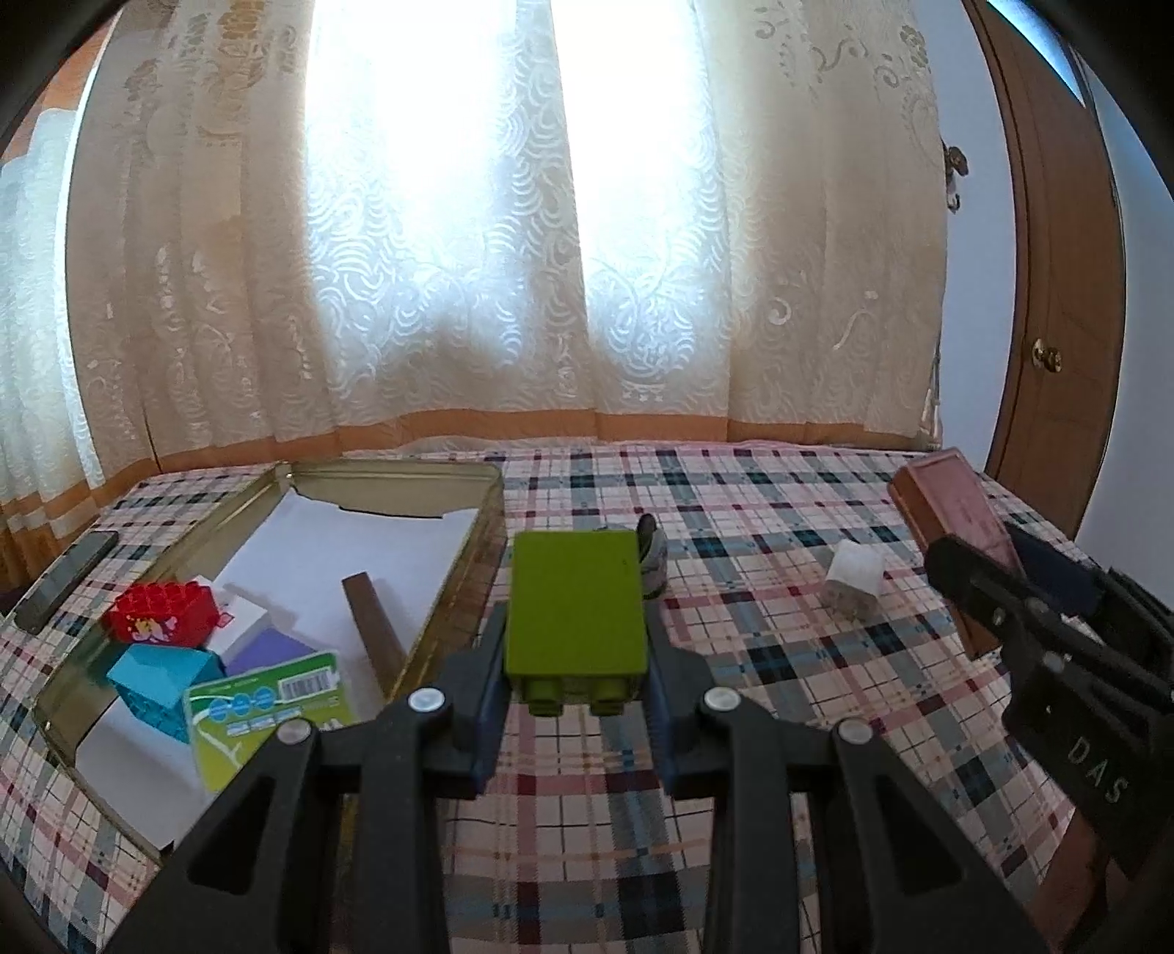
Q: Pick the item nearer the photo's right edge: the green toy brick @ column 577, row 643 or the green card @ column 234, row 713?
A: the green toy brick
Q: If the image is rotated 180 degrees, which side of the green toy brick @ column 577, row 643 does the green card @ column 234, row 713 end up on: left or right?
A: right
